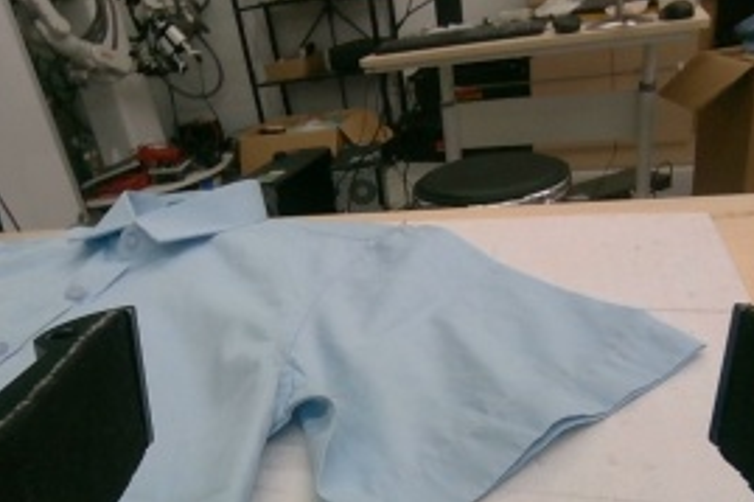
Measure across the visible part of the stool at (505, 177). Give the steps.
Physical size ≈ 30.2 cm
Edges: (418, 182), (569, 175)
Apparent size = √((569 - 418)² + (182 - 175)²) = 151 px
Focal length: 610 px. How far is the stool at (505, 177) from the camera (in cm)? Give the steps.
Depth = focal length · physical size / apparent size = 610 · 30.2 / 151 = 122.0 cm
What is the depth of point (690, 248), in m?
0.34
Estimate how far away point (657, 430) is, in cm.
21.8
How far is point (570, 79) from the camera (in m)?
2.30
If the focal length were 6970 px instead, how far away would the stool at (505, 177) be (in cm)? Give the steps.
Depth = focal length · physical size / apparent size = 6970 · 30.2 / 151 = 1394.0 cm
